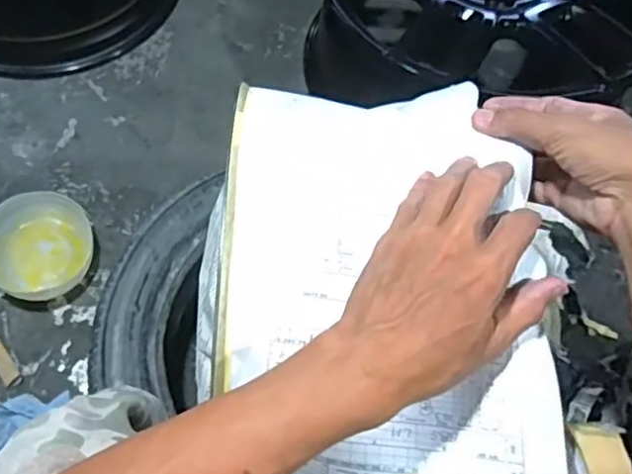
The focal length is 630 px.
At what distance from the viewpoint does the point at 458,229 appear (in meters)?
0.383

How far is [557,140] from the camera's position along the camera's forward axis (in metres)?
0.436

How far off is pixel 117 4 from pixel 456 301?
3.168ft

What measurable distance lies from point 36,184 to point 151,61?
12.07 inches

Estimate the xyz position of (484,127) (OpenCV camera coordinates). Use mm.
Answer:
(116, -82, 476)

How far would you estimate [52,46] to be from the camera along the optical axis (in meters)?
1.059

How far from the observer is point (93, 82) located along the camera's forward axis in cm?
103.0

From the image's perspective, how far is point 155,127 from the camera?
1.002 meters

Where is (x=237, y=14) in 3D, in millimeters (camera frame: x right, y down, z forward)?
(-151, -418, 1126)

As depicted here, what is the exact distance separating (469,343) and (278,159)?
17.8cm

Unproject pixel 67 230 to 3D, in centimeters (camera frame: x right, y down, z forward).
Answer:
(-36.6, -1.1, 86.6)

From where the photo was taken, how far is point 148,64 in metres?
1.057

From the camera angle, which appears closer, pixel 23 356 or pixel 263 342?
pixel 263 342

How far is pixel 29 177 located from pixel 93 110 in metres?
0.161

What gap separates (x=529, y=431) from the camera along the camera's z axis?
0.405 m

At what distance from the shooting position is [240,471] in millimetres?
322

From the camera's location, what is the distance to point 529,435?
40.5 cm

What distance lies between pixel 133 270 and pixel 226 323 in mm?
355

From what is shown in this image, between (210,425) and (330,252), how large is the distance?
0.489 ft
